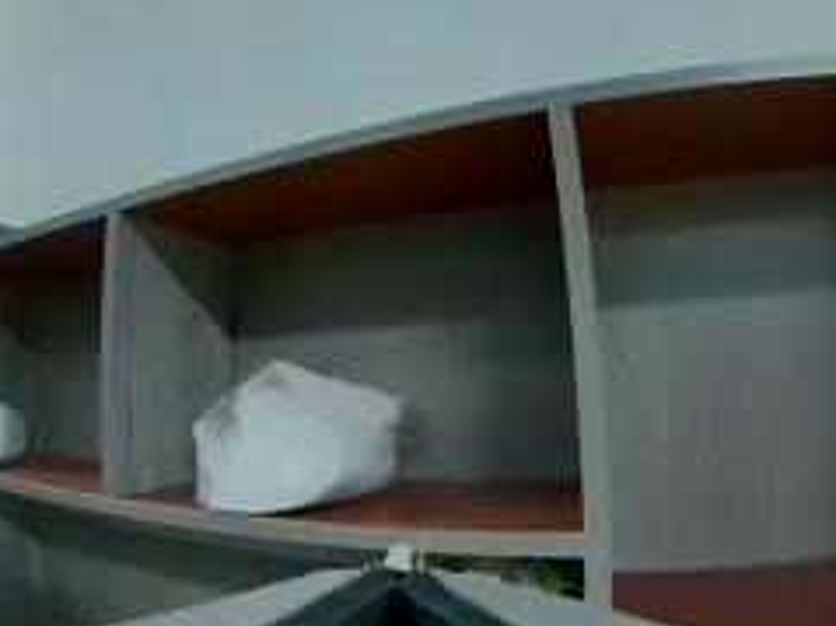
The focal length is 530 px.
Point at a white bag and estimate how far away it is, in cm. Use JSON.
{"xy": [288, 438], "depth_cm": 30.0}
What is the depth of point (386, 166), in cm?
31.0
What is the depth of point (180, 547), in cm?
45.1
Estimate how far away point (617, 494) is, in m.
0.337
